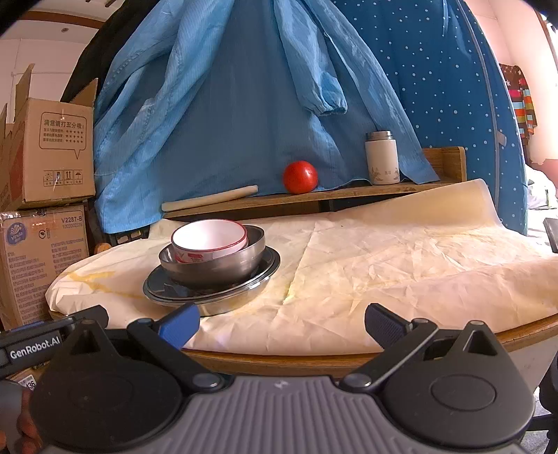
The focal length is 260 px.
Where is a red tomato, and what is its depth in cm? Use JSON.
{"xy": [300, 177], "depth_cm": 49.5}
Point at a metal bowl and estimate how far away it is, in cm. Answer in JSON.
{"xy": [216, 267], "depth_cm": 24.4}
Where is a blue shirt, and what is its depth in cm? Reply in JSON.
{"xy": [244, 105], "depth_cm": 54.0}
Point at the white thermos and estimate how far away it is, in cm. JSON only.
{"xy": [382, 157], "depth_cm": 46.6}
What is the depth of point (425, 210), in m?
0.422
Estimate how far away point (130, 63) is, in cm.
37.6
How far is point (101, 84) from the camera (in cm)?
40.2
